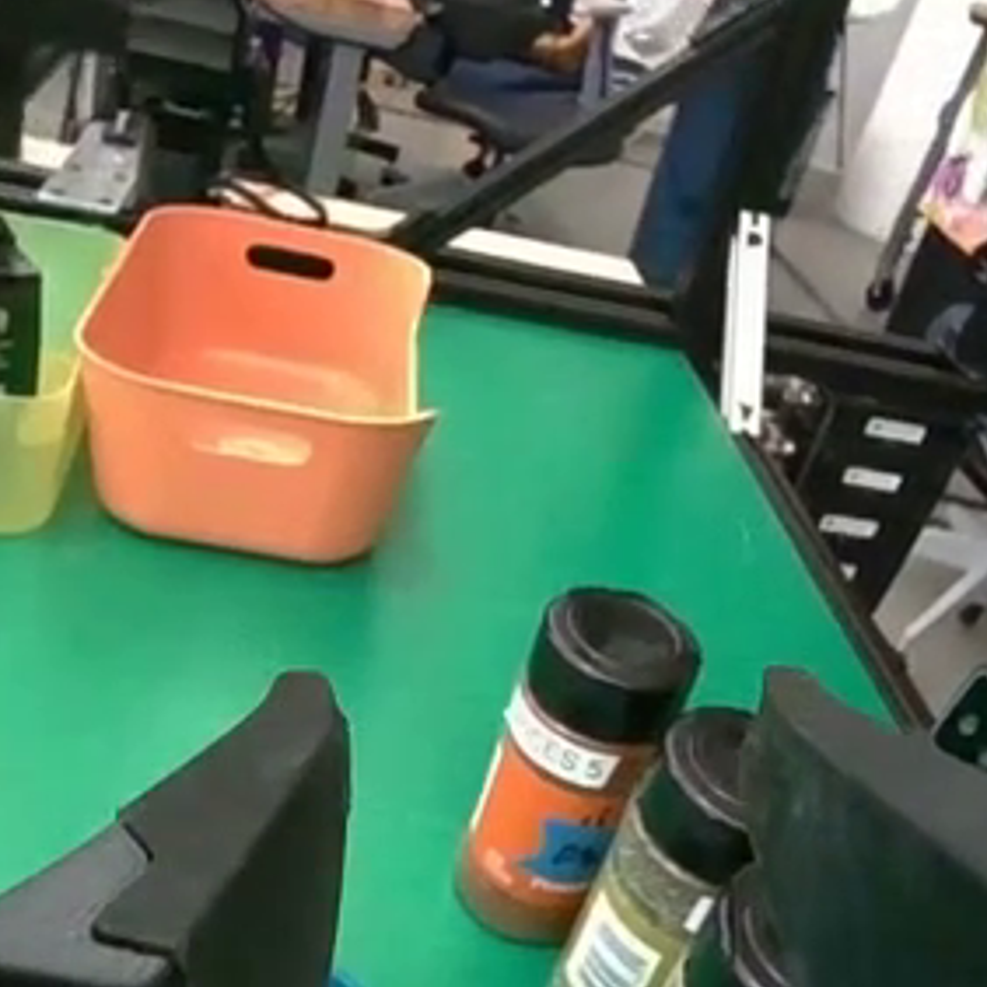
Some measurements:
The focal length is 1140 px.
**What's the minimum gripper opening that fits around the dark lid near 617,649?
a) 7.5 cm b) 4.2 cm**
b)

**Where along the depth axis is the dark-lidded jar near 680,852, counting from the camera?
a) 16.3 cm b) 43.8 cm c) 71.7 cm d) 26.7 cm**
d)

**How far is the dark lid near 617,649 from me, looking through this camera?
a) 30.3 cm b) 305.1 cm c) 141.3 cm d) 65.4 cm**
a)

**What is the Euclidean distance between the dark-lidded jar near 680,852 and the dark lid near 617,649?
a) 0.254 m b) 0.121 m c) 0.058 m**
c)

